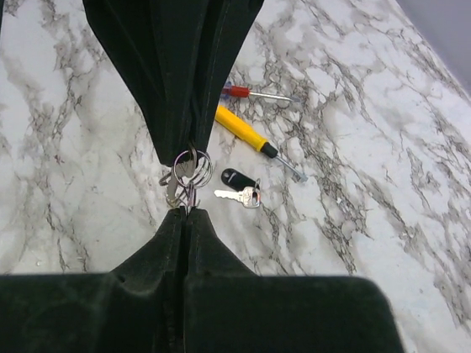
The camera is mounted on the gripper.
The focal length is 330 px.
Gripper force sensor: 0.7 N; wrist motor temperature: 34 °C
- Distance, please: fingertips to the yellow-handled screwdriver located at (245, 131). (Unit: mm)
- 281 millimetres
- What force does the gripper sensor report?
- 0.7 N
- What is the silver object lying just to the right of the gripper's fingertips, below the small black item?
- A key
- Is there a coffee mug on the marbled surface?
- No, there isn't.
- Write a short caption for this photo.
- A black gripper holds metal rings above a marbled surface with tools and a key on it.
